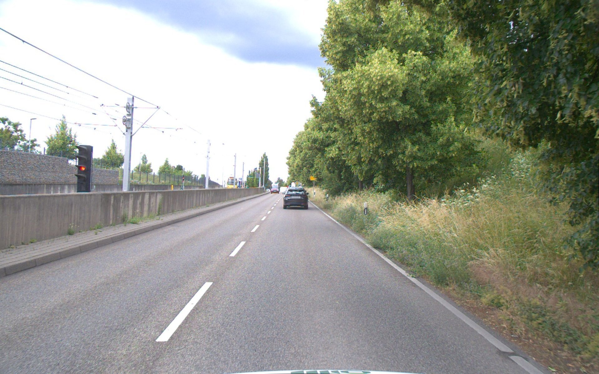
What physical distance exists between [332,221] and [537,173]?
649 inches

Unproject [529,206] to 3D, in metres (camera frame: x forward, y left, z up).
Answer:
(9.56, -4.28, -0.41)

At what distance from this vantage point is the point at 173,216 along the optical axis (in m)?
22.4

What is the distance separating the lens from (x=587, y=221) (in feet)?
21.2

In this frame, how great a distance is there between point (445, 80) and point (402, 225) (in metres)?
6.25

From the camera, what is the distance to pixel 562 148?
6407 mm

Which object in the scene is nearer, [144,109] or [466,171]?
[466,171]

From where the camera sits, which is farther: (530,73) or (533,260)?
(533,260)

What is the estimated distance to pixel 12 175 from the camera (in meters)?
27.4

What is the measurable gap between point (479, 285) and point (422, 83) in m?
11.3

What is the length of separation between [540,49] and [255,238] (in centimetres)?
1087

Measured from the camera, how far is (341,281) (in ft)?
27.4

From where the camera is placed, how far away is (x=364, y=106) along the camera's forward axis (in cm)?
1602

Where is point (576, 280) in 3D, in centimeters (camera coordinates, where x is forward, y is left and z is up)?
(764, -413, -141)

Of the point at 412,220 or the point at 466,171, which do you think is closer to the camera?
the point at 412,220

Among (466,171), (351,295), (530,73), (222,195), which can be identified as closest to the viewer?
(530,73)

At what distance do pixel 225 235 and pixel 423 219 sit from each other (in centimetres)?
729

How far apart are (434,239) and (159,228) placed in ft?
36.1

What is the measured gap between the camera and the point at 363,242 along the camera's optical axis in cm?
1422

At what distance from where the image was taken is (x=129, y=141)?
1252 inches

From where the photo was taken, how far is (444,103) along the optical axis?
18.9 meters

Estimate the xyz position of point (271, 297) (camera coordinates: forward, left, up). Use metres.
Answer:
(6.93, 0.45, -1.49)

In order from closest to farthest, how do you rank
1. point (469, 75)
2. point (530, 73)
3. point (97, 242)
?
point (530, 73)
point (469, 75)
point (97, 242)
